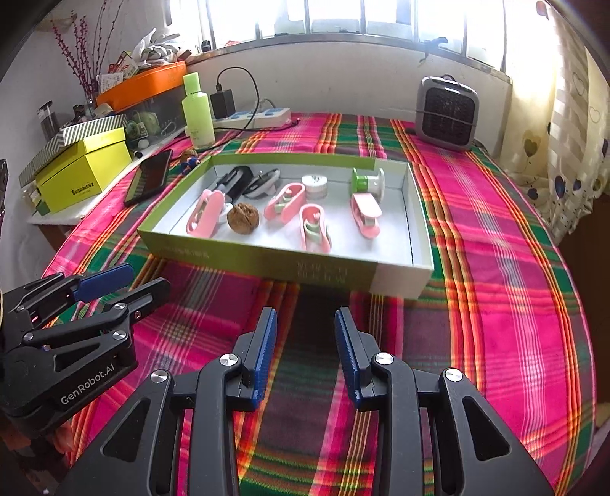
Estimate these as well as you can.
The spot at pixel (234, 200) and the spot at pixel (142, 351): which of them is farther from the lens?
the spot at pixel (234, 200)
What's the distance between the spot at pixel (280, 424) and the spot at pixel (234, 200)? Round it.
21cm
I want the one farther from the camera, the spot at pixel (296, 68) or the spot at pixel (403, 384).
the spot at pixel (296, 68)
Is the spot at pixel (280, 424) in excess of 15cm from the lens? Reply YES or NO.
NO
